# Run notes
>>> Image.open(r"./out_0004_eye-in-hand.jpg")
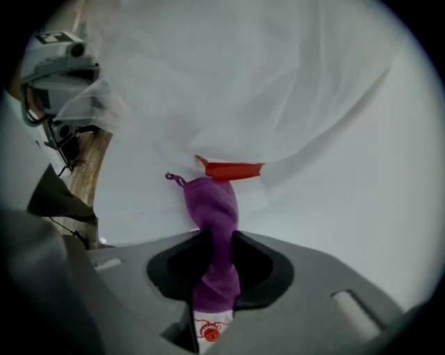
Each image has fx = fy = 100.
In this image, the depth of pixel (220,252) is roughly 8.8 centimetres.
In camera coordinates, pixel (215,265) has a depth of 8.8 centimetres.
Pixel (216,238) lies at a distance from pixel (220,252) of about 1.5 centimetres.
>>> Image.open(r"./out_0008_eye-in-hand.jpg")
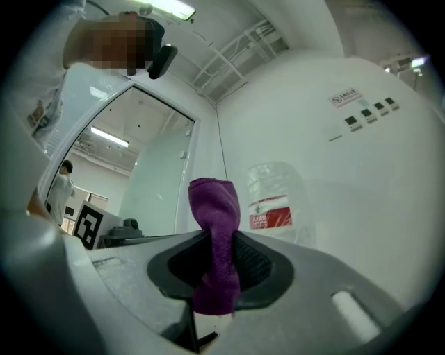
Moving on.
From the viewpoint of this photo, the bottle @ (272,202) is 32.8 centimetres away.
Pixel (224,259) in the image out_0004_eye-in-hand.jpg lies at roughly 8.8 centimetres from the camera.
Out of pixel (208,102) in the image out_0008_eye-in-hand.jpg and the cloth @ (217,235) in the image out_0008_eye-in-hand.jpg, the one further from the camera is pixel (208,102) in the image out_0008_eye-in-hand.jpg.
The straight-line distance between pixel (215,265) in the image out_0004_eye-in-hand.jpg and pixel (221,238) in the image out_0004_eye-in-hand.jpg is 3.3 centimetres.
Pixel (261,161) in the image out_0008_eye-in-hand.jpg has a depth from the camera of 71.0 centimetres.
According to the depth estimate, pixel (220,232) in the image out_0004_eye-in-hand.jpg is 9.0 centimetres from the camera.
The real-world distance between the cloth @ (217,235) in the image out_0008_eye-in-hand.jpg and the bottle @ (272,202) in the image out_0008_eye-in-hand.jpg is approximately 29.2 centimetres.
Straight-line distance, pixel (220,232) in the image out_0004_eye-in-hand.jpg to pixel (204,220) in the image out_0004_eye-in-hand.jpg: 2.0 centimetres.
